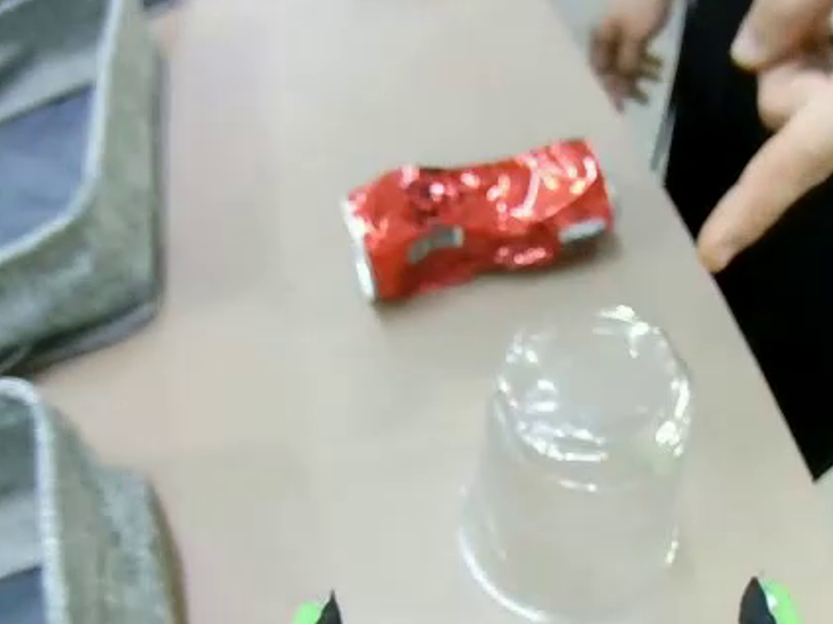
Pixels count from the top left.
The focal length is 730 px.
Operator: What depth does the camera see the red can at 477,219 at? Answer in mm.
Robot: That's 319 millimetres.
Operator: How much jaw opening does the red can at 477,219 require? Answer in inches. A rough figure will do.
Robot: 2 inches or so.
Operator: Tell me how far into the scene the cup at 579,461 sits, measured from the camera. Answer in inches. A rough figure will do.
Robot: About 7 inches from the camera.
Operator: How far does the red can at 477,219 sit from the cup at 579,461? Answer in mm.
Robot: Just about 169 millimetres.
